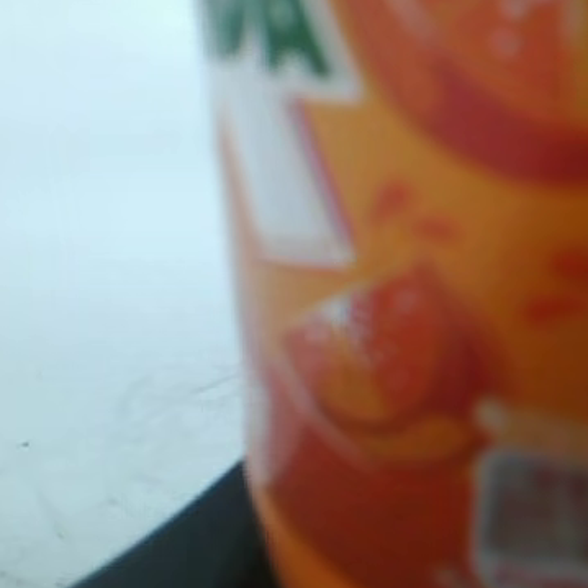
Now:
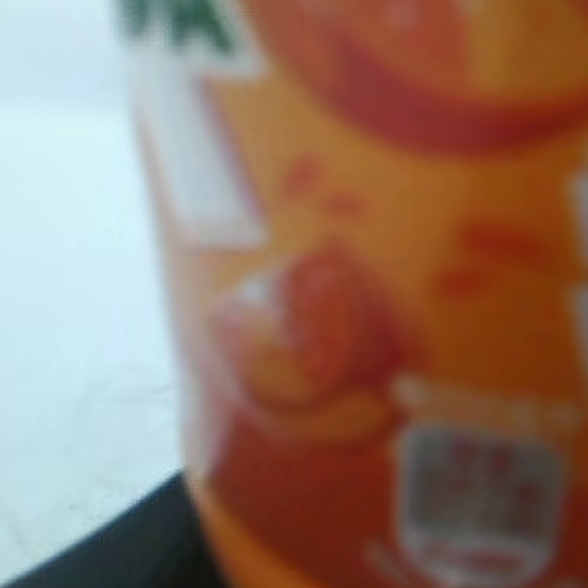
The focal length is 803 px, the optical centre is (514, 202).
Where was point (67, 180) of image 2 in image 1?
[112, 182]
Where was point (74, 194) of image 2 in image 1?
[119, 195]
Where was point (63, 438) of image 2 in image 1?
[104, 434]
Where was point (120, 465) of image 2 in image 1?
[159, 464]
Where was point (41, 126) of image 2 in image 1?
[88, 128]
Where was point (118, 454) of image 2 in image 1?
[158, 452]
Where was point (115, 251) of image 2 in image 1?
[157, 252]
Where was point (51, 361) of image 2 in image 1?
[94, 358]
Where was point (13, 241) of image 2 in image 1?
[59, 239]
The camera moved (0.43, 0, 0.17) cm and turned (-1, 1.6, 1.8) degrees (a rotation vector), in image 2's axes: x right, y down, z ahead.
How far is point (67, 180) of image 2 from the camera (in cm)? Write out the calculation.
In image 1: (112, 182)
Lens distortion: too large to triangulate
Estimated depth: about 28.1 cm
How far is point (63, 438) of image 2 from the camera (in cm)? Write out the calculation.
In image 1: (104, 434)
Lens distortion: small
Corrected for the turn = (104, 434) rotated by (1, -1.6, -1.8) degrees = (85, 435)
Parallax in x = 85 - 63 = 22 px
Pixels from centre = 85 - 514 = -429 px
Depth = (focal length * move right - pixels from centre * move ahead) / parallax = (803 * 0.43 - (-429) * 0.17) / 22 = (345.29 - (-72.93)) / 22 = 418.22 / 22 = 19.0 cm
